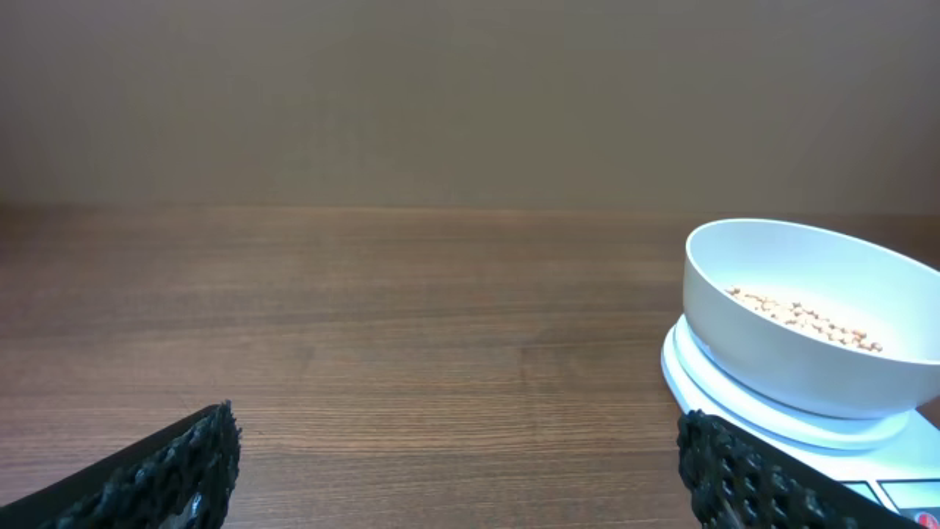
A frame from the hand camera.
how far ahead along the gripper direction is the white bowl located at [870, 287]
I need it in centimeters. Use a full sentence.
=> The axial distance from the jaws to the white bowl located at [870, 287] is 23.0 centimeters.
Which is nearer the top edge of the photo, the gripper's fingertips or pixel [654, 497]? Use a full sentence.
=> The gripper's fingertips are nearer the top of the photo than pixel [654, 497].
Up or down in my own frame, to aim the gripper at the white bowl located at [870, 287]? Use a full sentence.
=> In the end effector's frame, the vertical direction toward the white bowl located at [870, 287] is down.
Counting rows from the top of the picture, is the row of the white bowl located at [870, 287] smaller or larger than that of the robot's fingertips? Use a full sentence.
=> The row number is smaller for the white bowl located at [870, 287].
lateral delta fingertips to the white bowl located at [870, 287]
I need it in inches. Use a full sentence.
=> The side offset from the fingertips to the white bowl located at [870, 287] works out to 11.4 inches to the right.
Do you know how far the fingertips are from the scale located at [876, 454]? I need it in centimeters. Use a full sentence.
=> Distance from the claw tips to the scale located at [876, 454] is estimated at 31.0 centimeters.
